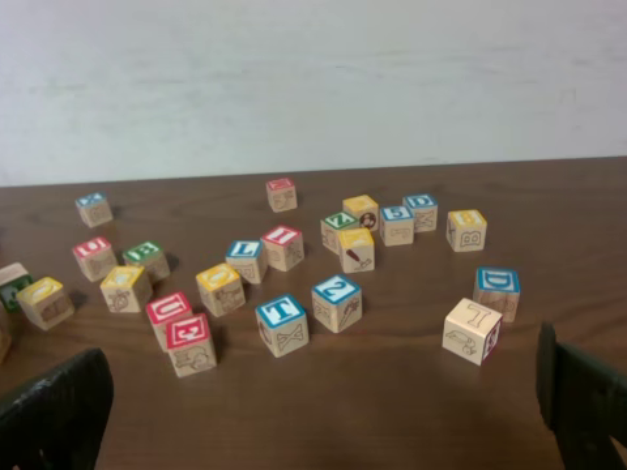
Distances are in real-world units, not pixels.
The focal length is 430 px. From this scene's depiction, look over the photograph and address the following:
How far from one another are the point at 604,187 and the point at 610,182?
0.019 meters

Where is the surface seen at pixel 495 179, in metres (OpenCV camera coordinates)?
(0.242, -0.074, 0.556)

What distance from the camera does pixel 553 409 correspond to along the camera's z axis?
9.1 cm

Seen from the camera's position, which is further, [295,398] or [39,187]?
[39,187]

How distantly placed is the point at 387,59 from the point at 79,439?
0.548 m

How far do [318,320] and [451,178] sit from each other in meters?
0.320

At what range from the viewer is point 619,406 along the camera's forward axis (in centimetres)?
7.2

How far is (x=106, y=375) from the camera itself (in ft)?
0.299

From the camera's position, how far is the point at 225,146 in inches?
24.21

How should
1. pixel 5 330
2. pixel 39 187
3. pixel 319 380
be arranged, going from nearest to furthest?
pixel 319 380
pixel 5 330
pixel 39 187

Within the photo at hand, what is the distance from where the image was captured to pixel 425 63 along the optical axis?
540 millimetres

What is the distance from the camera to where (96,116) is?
0.602 m

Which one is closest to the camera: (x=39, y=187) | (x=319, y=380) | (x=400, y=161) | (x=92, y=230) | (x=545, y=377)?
(x=545, y=377)

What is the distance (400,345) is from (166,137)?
459mm

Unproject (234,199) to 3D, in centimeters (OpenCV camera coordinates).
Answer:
(-10.5, -4.8, 56.6)

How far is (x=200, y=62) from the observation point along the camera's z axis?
0.555 metres

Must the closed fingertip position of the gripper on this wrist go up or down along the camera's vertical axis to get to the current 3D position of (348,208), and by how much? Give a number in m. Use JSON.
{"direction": "up", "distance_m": 0.063}

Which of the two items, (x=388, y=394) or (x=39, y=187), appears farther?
(x=39, y=187)

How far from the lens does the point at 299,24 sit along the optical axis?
525 millimetres

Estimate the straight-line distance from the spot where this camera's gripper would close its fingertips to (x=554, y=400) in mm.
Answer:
51

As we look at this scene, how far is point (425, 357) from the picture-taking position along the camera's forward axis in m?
0.312

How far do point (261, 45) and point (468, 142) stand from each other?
31.1cm

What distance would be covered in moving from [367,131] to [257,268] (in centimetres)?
29.3

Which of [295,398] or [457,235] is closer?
[295,398]

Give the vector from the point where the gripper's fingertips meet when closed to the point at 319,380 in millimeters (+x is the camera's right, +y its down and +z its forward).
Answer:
(3, 69, 207)

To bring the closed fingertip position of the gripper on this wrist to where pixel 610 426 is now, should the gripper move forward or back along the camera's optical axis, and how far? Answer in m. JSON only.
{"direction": "back", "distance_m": 0.021}

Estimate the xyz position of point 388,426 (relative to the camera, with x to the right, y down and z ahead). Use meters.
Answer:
(0.048, 0.121, 0.268)
